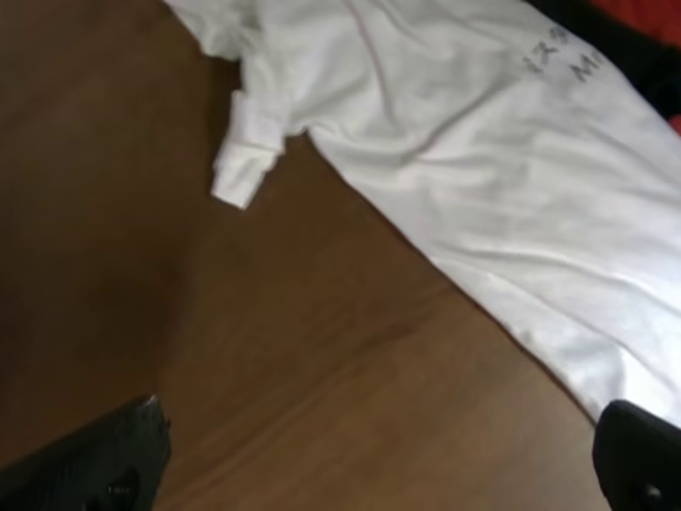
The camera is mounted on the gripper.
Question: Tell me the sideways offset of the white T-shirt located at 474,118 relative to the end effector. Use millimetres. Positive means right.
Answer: 62

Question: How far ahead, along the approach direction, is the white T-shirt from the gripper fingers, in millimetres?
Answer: 250

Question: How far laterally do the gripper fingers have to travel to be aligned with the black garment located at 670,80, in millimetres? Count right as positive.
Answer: 201

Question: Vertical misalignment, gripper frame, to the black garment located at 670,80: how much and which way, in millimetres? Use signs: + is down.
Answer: -49

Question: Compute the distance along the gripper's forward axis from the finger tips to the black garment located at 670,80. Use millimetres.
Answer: 271

